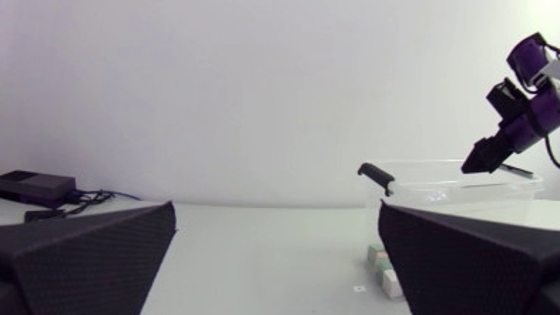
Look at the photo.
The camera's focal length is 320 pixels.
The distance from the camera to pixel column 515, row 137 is 364 mm.
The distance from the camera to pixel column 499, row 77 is 790 mm.
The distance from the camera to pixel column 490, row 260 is 52 mm.
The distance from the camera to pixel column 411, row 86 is 788 mm.
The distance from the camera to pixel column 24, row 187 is 638 mm.
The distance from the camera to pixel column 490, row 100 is 388 mm.
